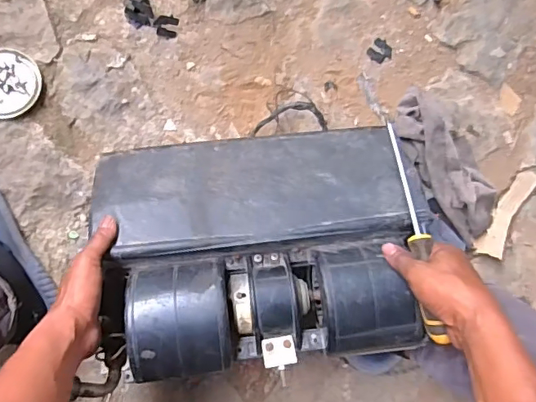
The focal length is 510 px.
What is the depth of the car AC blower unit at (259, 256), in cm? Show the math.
Edges: (89, 220), (430, 220)
Real span ≈ 42.4 cm
Span in the image = 430 - 89 = 341 px
Distance = focal length * real span / span in the image = 510 * 42.4 / 341 = 63.4 cm
